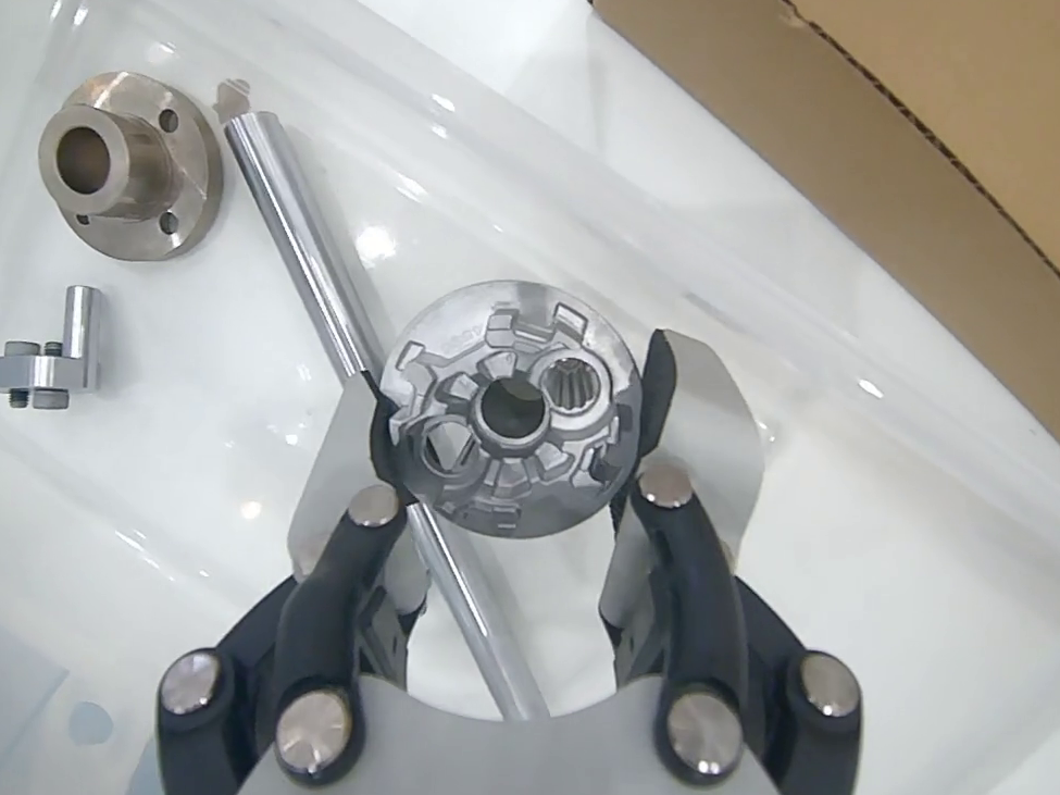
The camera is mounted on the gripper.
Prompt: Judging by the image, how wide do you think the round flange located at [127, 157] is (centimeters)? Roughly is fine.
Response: 5 centimeters

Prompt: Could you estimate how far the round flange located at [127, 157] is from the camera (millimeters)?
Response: 143 millimeters

